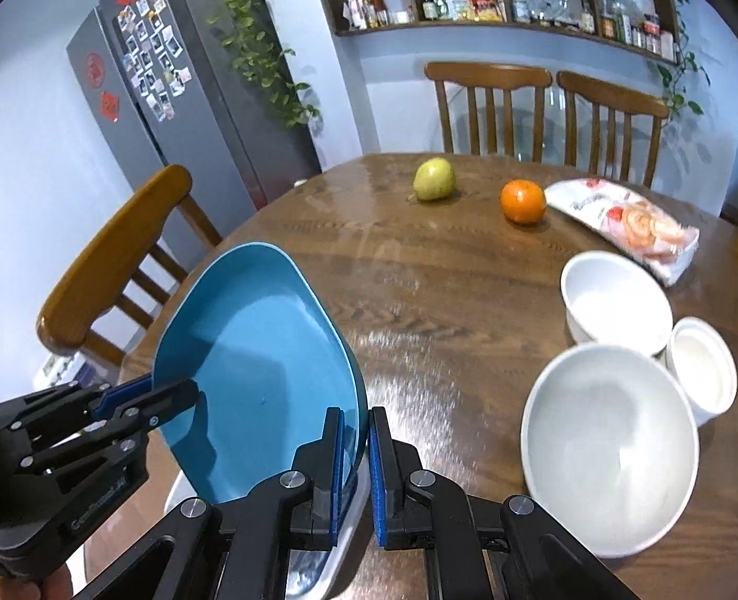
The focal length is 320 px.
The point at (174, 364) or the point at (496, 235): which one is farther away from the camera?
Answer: point at (496, 235)
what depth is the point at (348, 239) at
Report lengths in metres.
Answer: 0.415
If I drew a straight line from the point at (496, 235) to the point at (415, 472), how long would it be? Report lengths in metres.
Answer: 0.349
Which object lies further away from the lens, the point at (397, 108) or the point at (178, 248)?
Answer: point at (178, 248)
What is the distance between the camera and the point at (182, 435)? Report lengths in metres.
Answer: 0.143
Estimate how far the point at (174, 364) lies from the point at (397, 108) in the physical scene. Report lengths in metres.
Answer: 1.429
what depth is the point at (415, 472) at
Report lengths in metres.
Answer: 0.076
